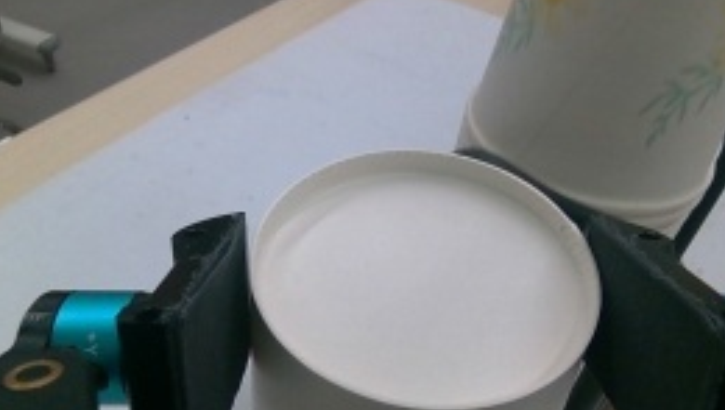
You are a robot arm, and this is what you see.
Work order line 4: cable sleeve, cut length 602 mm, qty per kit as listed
Quick one: depth of the point at (x=391, y=68)?
=> 43.9 cm
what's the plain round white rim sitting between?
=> Two black gripper jaws
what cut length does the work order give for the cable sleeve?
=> The cable sleeve cut length is 602 mm.
At what distance from the camera does the point at (x=416, y=283) appear?
=> 9.6 cm
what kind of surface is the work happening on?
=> A whitish tabletop with a wood-tone edge
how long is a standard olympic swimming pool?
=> 50 metres
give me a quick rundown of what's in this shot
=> A black two-jaw gripper is around an upside-down white paper cup on a light tabletop, with another cup with a leafy print behind it.
